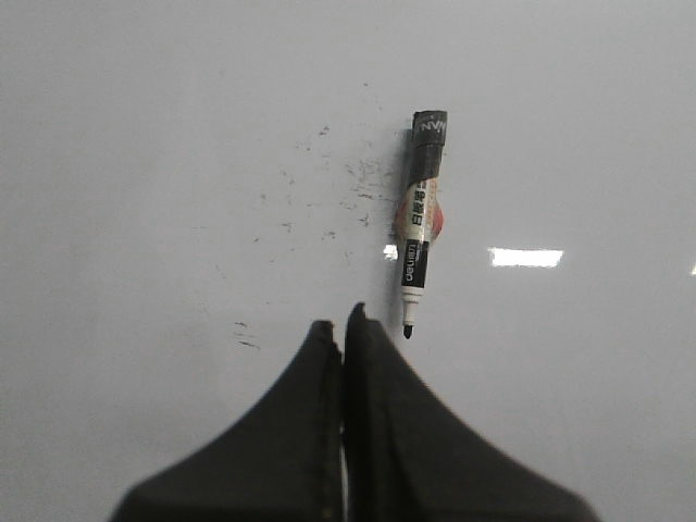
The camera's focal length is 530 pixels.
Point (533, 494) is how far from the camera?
The camera is 6.0 centimetres from point (533, 494).

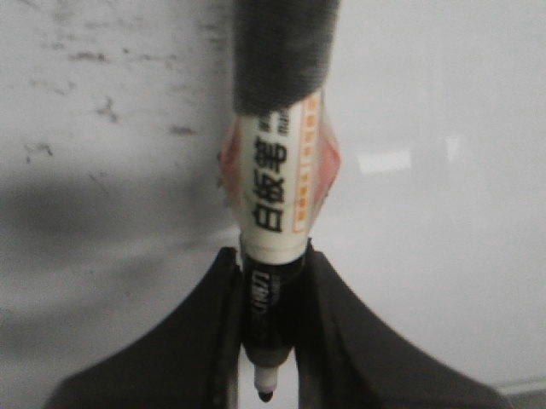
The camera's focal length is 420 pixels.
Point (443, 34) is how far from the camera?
The camera is 11.9 centimetres from point (443, 34).

